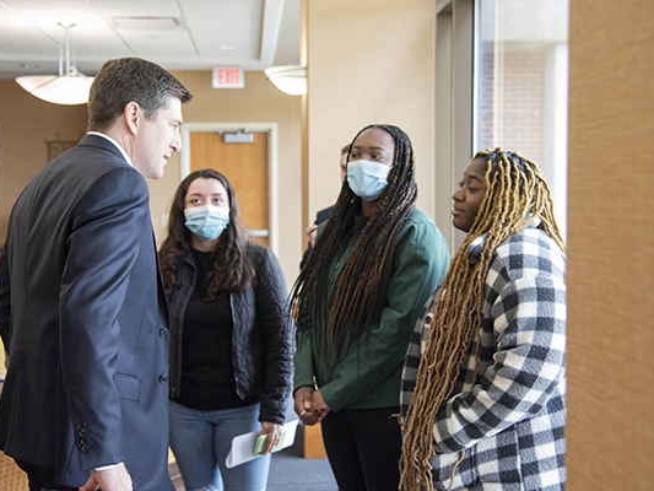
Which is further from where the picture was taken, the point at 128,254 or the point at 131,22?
the point at 131,22

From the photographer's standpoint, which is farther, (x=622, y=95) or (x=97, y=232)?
(x=97, y=232)

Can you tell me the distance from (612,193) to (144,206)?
90 centimetres

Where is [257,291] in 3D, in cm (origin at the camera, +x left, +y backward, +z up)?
(24, -195, -16)

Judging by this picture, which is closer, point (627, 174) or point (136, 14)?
point (627, 174)

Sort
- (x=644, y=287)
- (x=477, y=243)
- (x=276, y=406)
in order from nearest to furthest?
(x=644, y=287), (x=477, y=243), (x=276, y=406)

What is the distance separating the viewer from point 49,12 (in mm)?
4756

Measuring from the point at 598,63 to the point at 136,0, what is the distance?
468 centimetres

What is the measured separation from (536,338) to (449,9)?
2361 mm

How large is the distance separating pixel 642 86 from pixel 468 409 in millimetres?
862

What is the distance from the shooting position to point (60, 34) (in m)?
5.43

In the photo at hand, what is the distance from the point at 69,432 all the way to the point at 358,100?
246 centimetres

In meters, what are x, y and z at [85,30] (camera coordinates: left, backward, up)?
(2.25, -5.28, 2.01)

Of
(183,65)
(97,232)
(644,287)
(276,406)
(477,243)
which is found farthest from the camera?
(183,65)

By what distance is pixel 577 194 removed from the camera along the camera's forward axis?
0.50 meters

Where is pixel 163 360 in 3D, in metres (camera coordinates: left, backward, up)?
(0.35, -1.23, -0.25)

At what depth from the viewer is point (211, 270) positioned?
192 cm

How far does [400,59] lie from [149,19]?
2.83 meters

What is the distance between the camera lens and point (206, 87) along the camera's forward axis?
6.80m

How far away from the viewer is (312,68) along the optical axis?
10.2 ft

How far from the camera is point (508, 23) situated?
244 centimetres

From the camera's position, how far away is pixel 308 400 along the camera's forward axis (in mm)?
1661

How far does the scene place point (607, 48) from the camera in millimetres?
458
